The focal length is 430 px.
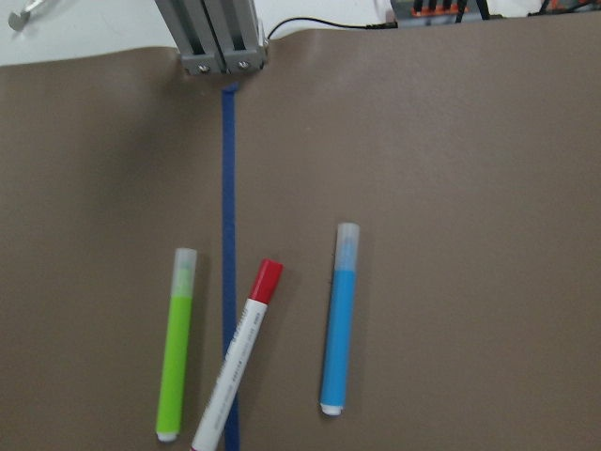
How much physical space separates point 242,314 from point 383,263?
109mm

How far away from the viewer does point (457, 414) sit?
28.9cm

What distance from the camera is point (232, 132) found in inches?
13.97

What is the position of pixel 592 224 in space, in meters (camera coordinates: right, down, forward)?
(0.214, 0.000, 0.317)

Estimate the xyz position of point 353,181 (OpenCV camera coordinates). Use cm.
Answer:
(4.1, -3.3, 33.8)

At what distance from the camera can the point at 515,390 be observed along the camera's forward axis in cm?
29.1

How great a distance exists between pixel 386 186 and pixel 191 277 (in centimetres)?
16.3

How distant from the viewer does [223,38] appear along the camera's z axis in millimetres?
317

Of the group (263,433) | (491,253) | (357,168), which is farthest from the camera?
(357,168)

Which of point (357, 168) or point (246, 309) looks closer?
point (246, 309)

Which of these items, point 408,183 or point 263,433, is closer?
point 263,433

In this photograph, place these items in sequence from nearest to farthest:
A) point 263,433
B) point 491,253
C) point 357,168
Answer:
1. point 263,433
2. point 491,253
3. point 357,168

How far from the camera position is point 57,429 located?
11.89 inches

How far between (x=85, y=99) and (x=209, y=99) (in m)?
0.110

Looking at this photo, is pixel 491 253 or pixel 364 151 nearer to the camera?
pixel 491 253

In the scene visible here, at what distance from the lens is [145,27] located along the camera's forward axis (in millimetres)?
525

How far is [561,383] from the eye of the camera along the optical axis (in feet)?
0.950

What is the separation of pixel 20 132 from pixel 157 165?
12.8cm

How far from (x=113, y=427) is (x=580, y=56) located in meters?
0.460

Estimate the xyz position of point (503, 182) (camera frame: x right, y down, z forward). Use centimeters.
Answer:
(15.5, -3.1, 33.0)

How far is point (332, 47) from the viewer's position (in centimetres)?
36.7

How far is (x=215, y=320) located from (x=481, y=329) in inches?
7.41

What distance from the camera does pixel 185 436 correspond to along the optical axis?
295 millimetres
